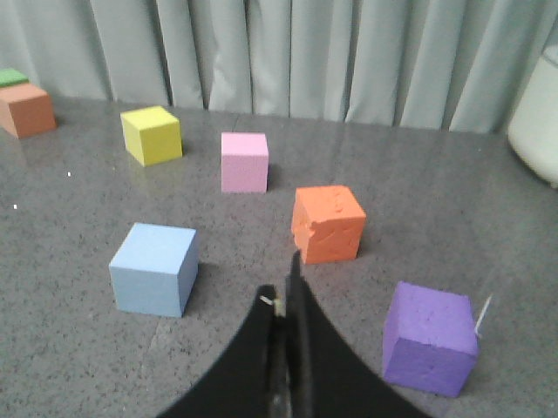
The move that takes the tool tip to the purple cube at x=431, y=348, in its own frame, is 11.0 cm right, 14.5 cm down and 16.3 cm forward.
